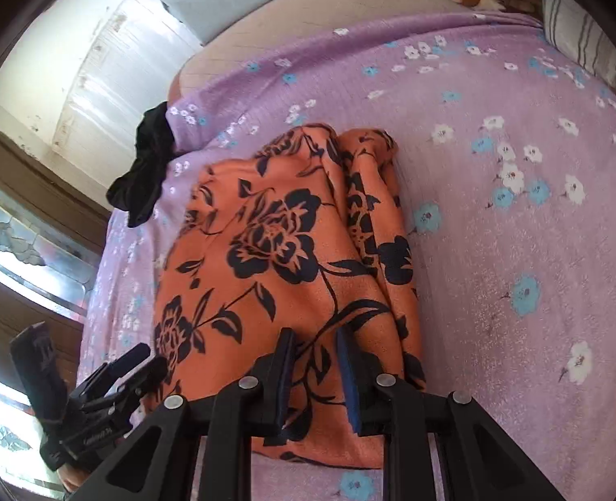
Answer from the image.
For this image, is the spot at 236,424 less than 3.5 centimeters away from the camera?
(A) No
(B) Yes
A
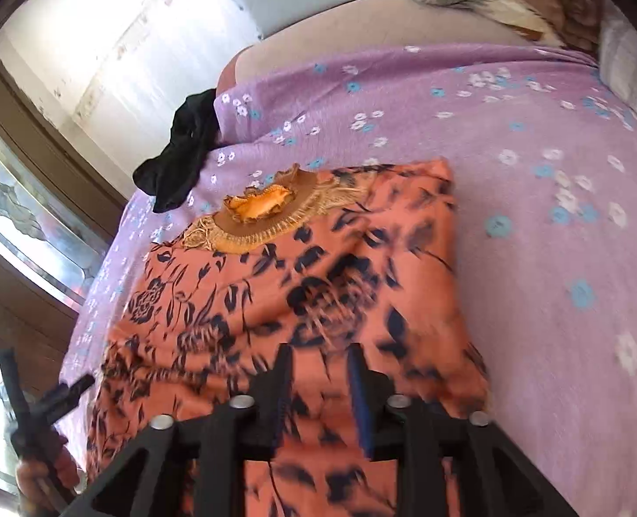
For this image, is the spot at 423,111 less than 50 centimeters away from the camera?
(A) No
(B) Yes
B
